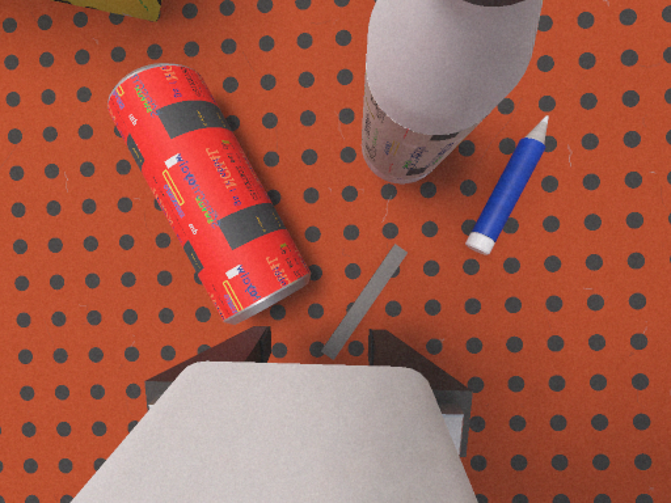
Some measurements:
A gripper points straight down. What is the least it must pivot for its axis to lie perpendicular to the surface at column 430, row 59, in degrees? about 70°
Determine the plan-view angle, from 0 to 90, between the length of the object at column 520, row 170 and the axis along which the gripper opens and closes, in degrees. about 64°
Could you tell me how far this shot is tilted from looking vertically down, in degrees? about 3°
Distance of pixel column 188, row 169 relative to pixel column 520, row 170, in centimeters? about 17.7 cm
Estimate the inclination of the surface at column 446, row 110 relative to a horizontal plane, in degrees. about 70°
